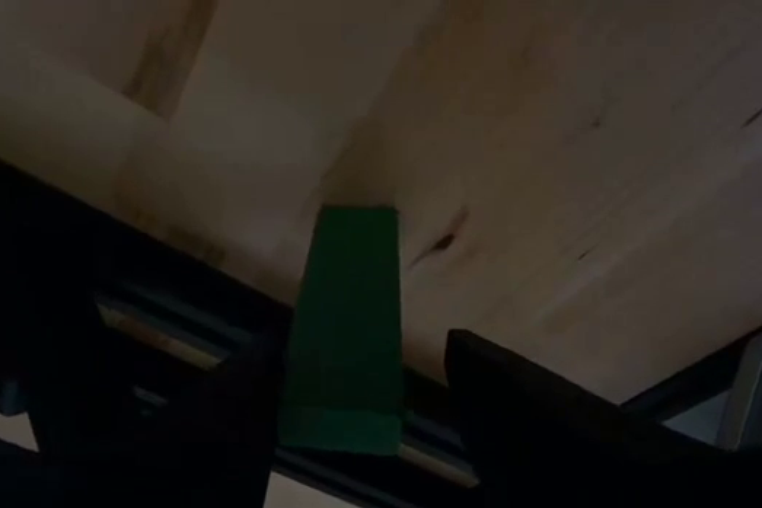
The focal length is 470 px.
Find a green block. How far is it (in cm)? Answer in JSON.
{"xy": [341, 393], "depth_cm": 8.9}
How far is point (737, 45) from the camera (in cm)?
10.8
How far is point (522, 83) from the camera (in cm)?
11.8
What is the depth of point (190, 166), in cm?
14.3
